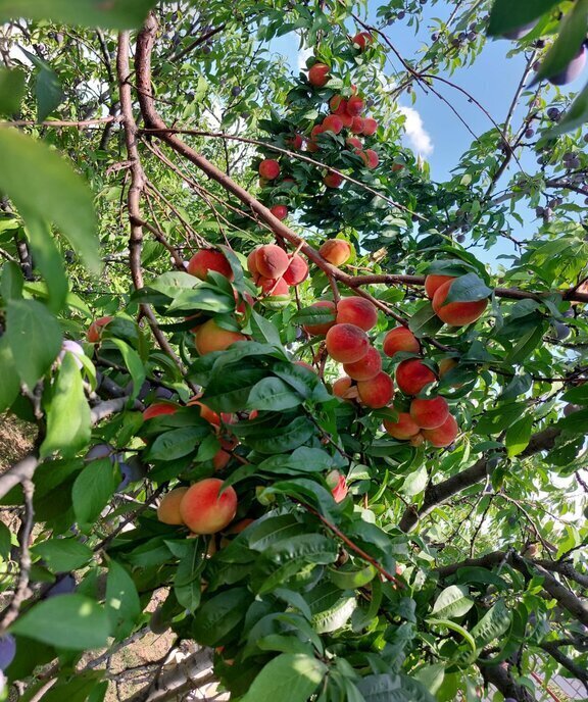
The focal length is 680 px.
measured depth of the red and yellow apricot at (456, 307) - 80.3 centimeters
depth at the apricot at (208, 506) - 65.8 centimeters
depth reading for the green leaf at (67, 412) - 52.9 centimeters
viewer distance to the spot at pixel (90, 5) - 32.1 centimeters
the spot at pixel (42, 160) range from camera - 31.6 centimeters
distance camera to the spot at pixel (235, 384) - 65.4 centimeters
